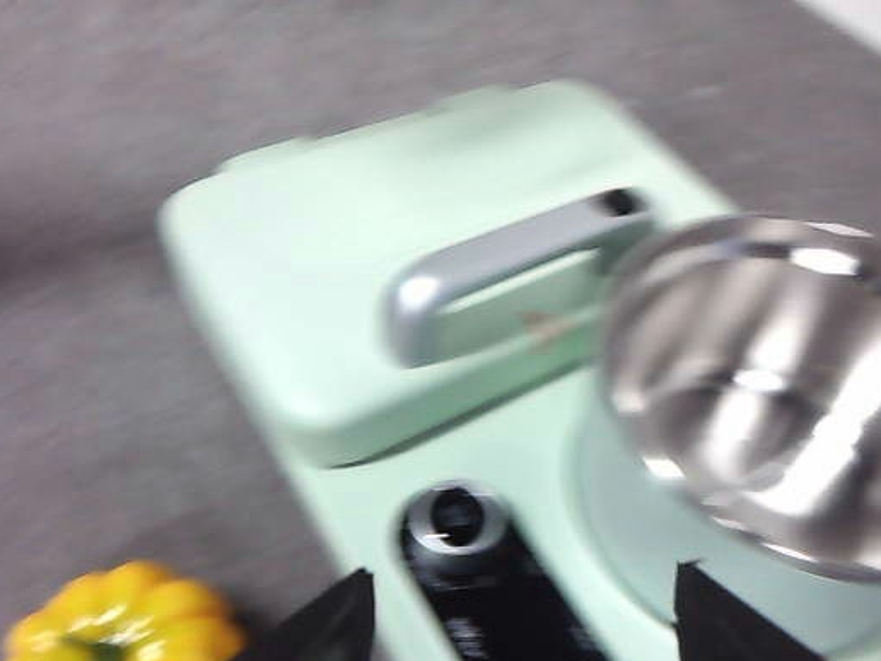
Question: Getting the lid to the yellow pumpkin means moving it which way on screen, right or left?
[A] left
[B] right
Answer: A

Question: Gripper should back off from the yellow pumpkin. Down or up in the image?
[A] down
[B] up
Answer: B

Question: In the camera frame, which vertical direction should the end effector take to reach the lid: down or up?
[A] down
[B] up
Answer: B

